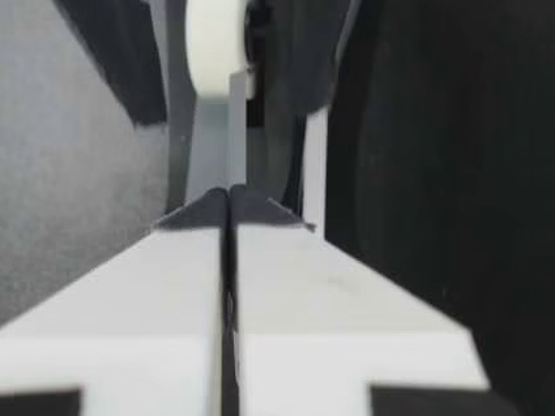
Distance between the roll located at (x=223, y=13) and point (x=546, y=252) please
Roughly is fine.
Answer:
It's about 170 mm.
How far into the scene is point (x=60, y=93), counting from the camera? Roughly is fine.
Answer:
391 mm or so.
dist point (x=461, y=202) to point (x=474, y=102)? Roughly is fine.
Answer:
Somewhere around 42 mm.
